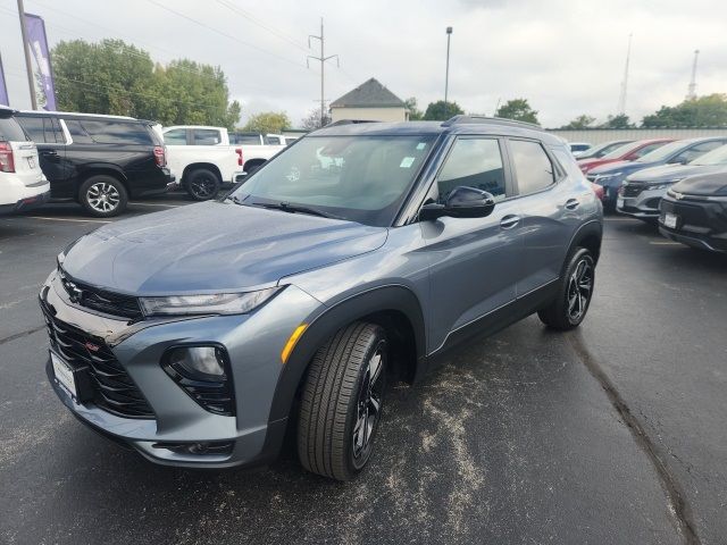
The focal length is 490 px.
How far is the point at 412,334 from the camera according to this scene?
2.46 meters

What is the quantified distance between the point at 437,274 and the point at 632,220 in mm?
9904

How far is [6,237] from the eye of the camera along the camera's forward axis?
754cm

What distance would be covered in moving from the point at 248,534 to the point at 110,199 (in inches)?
362

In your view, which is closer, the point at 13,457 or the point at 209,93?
the point at 13,457

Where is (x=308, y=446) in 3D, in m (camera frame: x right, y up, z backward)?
(-0.23, -0.74, -2.08)

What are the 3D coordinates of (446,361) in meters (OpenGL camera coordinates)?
(0.49, -0.52, -2.84)

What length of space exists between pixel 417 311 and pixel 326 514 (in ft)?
3.31

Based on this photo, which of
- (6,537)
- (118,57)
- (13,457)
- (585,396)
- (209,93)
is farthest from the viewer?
(209,93)

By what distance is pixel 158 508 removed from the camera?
2.12 meters

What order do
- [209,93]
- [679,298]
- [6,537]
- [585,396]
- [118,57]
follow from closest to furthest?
[6,537] → [585,396] → [679,298] → [118,57] → [209,93]

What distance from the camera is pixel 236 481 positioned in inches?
91.1

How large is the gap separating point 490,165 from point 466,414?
1600 mm

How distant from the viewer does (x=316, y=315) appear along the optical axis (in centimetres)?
191

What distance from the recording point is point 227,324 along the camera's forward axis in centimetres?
175

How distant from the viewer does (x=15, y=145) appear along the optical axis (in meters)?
6.81

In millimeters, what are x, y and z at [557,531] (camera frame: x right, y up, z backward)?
(812, -1088, -2043)

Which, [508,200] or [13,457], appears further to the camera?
[508,200]

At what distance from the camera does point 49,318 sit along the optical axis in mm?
2197

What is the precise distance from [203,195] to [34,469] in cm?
1093

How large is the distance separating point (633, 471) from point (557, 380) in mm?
984

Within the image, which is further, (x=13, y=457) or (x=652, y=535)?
(x=13, y=457)

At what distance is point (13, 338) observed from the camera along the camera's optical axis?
386 cm
